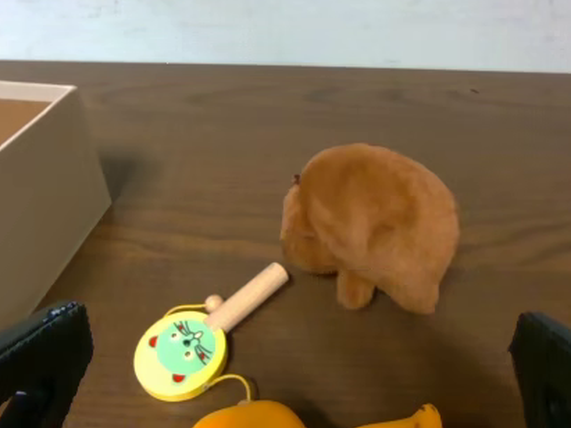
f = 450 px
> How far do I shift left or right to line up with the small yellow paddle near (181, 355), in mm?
left by 63
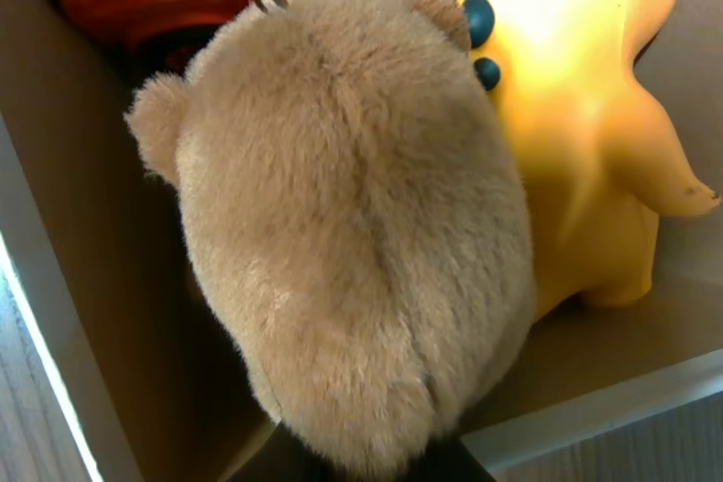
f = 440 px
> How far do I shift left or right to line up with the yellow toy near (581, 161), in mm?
right by 64
